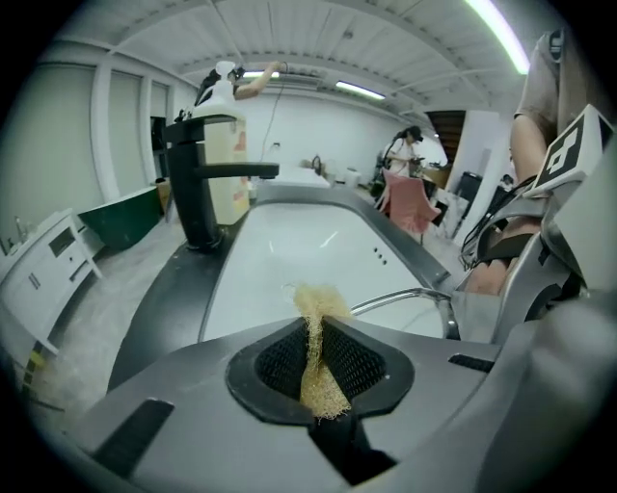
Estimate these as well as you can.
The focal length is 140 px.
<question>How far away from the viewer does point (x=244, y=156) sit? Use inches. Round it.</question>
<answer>10 inches.</answer>
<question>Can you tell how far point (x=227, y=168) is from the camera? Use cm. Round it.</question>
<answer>16 centimeters.</answer>
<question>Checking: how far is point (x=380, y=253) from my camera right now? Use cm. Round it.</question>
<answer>28 centimeters.</answer>
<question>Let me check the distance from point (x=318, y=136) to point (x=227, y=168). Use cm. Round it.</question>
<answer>489 centimeters.</answer>
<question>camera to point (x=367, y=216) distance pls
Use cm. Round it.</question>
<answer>41 centimeters.</answer>
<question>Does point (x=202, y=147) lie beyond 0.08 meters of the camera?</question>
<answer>Yes.</answer>
